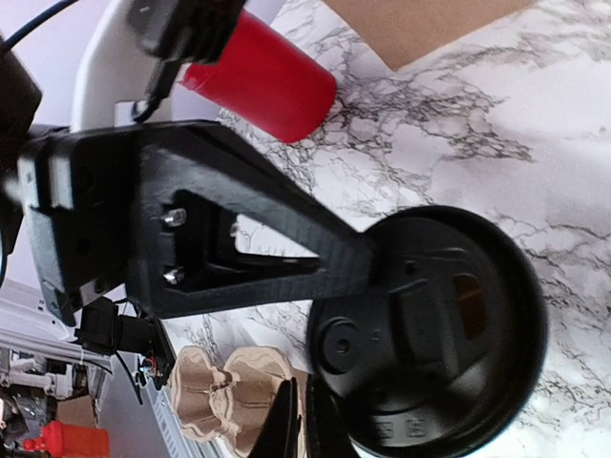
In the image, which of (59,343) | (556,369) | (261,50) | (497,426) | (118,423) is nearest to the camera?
(497,426)

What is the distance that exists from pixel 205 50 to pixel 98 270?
0.272ft

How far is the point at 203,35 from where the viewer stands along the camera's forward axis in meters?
0.09

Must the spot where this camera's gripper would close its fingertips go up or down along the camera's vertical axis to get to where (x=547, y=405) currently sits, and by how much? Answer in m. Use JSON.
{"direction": "down", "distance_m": 0.047}

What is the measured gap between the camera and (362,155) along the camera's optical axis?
293 millimetres

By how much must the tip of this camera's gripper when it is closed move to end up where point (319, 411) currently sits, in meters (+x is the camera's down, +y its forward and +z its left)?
(-0.006, -0.020, -0.004)

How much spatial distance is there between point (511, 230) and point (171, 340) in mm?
465

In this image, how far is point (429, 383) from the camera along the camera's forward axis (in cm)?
7.7

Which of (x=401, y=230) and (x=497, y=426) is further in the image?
(x=401, y=230)

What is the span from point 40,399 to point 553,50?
361.9 centimetres

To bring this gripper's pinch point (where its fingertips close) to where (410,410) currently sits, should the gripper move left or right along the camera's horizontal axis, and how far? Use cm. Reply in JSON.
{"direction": "right", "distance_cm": 3.0}

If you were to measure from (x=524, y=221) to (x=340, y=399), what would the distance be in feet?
0.52

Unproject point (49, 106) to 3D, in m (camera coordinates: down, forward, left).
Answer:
(-0.217, 0.452, 0.450)

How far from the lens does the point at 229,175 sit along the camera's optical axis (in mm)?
92

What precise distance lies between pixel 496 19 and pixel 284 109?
23.1 cm

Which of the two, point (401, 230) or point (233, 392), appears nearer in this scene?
point (401, 230)

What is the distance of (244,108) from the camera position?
0.33 metres

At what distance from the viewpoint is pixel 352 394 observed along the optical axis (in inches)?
3.73

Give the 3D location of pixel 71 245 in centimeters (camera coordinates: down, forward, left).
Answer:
(0.6, 8.3, 6.8)

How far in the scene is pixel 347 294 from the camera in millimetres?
100

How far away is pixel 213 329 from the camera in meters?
0.38

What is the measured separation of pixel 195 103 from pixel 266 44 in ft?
1.15

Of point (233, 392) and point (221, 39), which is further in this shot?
point (233, 392)

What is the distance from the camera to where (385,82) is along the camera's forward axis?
11.77 inches

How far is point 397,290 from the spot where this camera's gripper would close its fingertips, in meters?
0.04

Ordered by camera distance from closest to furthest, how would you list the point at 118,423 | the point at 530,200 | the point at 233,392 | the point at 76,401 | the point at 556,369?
the point at 556,369 < the point at 530,200 < the point at 233,392 < the point at 118,423 < the point at 76,401

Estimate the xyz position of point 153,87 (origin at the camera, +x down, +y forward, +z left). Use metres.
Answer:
(-0.050, 0.104, 0.052)
